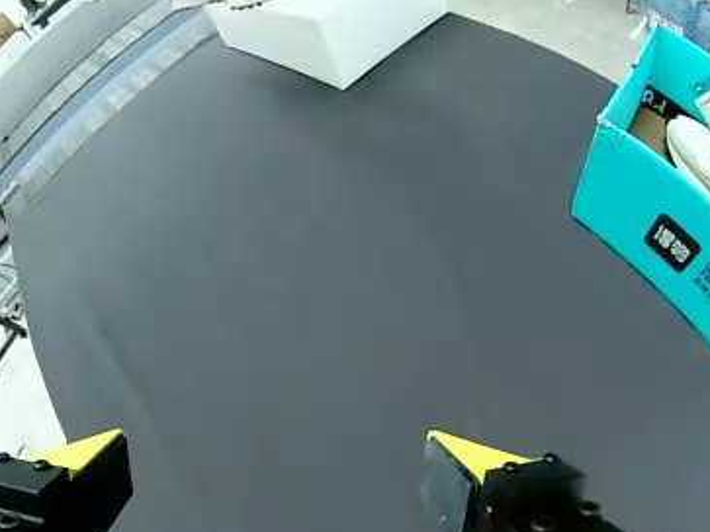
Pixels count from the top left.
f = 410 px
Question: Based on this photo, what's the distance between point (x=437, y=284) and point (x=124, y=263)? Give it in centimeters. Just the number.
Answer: 46.0

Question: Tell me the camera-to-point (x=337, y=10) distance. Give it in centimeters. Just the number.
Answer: 51.5

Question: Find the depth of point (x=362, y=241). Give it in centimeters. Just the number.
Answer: 49.1

